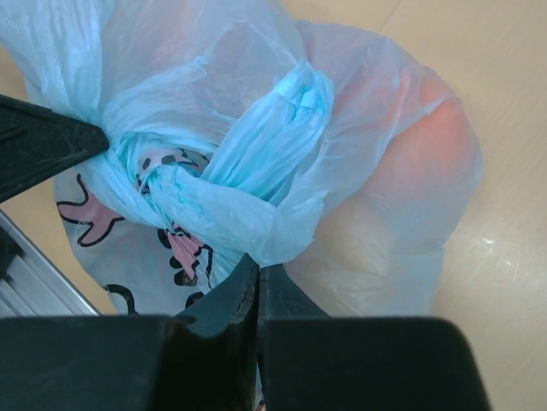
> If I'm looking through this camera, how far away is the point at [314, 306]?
Around 85 mm.
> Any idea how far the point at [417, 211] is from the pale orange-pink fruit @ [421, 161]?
Around 33 mm.
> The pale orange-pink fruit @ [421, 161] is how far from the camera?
Around 231 mm.
